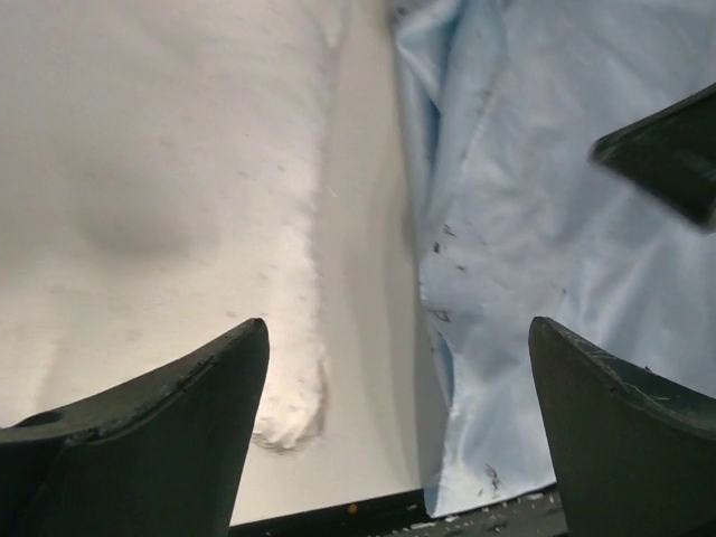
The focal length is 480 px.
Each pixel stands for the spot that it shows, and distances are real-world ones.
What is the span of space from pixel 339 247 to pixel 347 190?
0.131ft

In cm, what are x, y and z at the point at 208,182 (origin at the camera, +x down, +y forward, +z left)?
(-5.4, 31.2, 9.3)

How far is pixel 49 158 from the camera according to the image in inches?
11.35

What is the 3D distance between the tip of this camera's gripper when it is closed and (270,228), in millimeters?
193

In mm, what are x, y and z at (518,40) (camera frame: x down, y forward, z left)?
(-179, 365, -126)

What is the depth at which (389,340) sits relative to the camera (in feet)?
1.149

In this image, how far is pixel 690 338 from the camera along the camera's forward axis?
43.3 centimetres

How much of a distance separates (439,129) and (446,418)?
0.219 m

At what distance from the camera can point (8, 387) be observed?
28.6cm

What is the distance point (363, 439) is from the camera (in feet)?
1.139

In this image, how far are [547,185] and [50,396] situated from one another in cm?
37.0

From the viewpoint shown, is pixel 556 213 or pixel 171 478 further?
pixel 556 213

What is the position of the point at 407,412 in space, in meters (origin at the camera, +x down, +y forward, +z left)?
(0.107, 0.356, -0.038)

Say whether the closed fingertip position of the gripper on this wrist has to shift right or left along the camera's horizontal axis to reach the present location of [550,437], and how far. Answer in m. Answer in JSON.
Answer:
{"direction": "right", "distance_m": 0.040}

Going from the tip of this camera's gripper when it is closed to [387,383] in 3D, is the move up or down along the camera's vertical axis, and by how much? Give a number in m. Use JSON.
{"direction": "down", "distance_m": 0.066}

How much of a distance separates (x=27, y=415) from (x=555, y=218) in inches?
15.02

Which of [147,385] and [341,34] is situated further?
[341,34]

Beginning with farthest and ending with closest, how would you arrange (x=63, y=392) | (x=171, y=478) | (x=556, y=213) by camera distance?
1. (x=556, y=213)
2. (x=63, y=392)
3. (x=171, y=478)

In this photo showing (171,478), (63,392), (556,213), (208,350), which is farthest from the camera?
(556,213)

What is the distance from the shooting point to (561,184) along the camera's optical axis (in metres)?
0.383

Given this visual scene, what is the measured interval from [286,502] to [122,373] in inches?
5.44

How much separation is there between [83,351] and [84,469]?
0.261 m

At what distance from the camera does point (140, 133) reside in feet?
0.985

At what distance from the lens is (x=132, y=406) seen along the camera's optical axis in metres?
0.085

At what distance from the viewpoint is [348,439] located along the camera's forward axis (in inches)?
13.55

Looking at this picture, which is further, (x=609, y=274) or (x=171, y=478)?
(x=609, y=274)

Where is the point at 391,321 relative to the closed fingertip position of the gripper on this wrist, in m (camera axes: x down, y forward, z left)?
(0.021, 0.201, -0.012)
